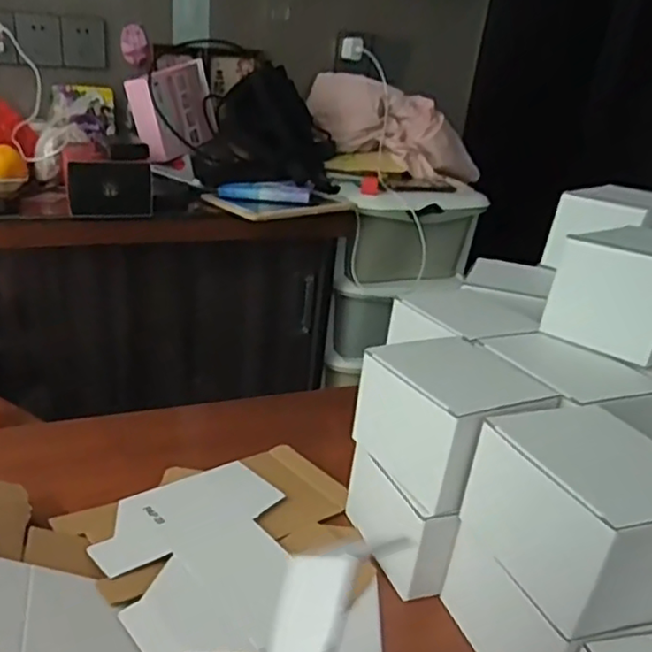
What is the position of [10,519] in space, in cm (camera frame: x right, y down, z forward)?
(-24.6, 15.0, 44.2)

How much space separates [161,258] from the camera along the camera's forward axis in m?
1.219

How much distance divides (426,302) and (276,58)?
97.1 cm

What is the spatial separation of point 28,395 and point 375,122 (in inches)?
36.40

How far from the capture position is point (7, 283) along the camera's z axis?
1078 mm

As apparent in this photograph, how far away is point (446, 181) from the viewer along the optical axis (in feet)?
4.798

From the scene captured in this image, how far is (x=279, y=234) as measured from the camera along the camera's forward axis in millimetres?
1307

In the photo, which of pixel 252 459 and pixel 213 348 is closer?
pixel 252 459

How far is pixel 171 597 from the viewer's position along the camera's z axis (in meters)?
0.411

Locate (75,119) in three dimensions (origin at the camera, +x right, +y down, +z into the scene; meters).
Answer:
(-0.498, -0.401, 1.246)

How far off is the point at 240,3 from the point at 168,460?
112.5 cm

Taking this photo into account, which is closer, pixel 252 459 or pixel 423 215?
pixel 252 459

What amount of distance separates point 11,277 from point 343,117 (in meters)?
0.772

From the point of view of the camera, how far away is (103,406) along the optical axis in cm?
121.4

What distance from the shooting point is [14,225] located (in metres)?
1.043

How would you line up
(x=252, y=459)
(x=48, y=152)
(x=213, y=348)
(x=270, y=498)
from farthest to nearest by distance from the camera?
(x=213, y=348) → (x=48, y=152) → (x=252, y=459) → (x=270, y=498)

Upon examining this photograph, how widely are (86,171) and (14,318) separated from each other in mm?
309

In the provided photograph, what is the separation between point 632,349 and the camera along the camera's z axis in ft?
1.705

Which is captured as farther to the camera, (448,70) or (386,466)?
(448,70)

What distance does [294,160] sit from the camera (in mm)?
1277

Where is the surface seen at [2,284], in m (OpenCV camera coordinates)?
(-0.581, -0.074, 1.073)

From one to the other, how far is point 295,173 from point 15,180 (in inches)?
20.64

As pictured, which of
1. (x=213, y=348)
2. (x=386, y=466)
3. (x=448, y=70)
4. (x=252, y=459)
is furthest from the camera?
(x=448, y=70)
